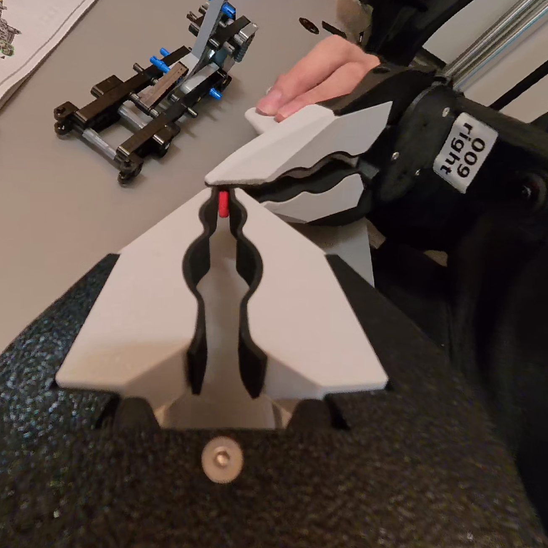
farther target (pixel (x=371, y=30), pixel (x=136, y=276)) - pixel (x=371, y=30)
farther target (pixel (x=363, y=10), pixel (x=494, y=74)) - pixel (x=494, y=74)
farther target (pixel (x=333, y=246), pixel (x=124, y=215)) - pixel (x=333, y=246)
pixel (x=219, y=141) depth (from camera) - 25.9 cm
